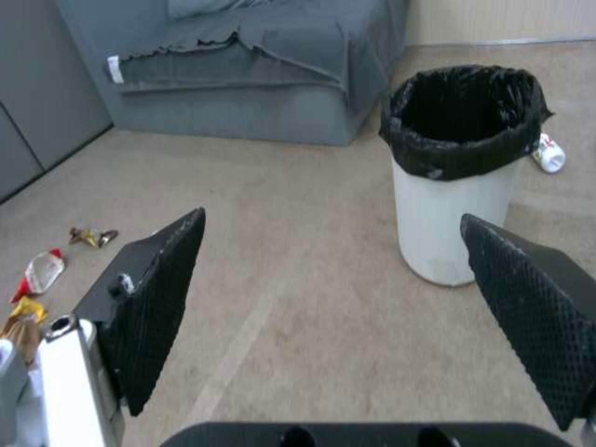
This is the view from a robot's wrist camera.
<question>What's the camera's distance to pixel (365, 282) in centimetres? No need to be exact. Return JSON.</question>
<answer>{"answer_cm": 68}</answer>
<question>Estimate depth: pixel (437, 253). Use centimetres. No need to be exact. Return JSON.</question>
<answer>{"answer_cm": 59}</answer>
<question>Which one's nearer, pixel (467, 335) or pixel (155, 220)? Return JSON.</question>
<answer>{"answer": "pixel (467, 335)"}</answer>
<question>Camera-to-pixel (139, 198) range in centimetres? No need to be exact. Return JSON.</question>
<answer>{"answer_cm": 117}</answer>
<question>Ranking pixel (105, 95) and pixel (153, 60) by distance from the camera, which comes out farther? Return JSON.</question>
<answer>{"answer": "pixel (105, 95)"}</answer>
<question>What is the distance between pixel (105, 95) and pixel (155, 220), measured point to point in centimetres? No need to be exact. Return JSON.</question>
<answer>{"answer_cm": 95}</answer>
